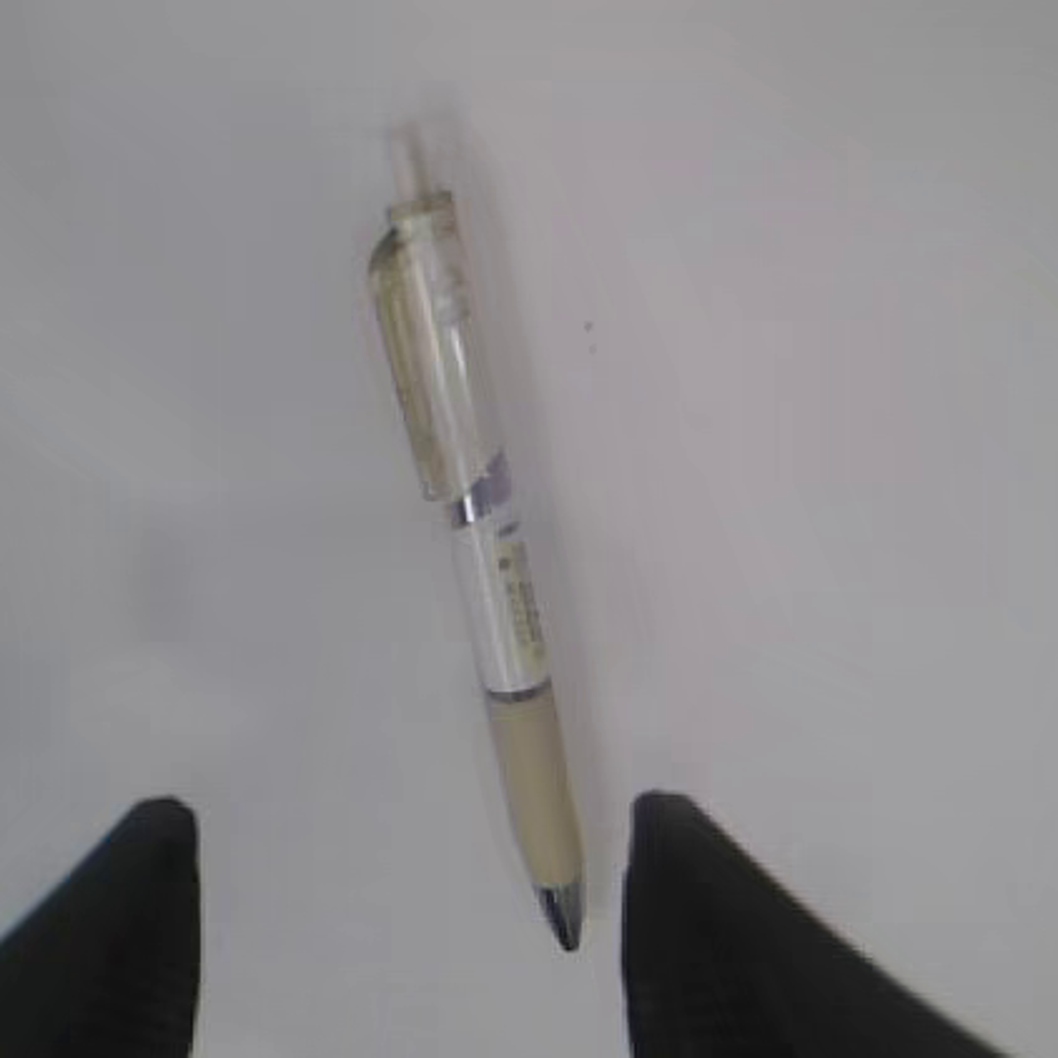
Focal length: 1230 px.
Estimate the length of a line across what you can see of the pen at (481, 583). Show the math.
True span ≈ 13.7 cm
Edge pixels: (398, 180), (555, 934)
Span in the image = √((555 - 398)² + (934 - 180)²) = 770 px
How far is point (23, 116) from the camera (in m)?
0.191
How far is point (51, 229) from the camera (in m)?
0.196
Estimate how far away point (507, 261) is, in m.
0.202
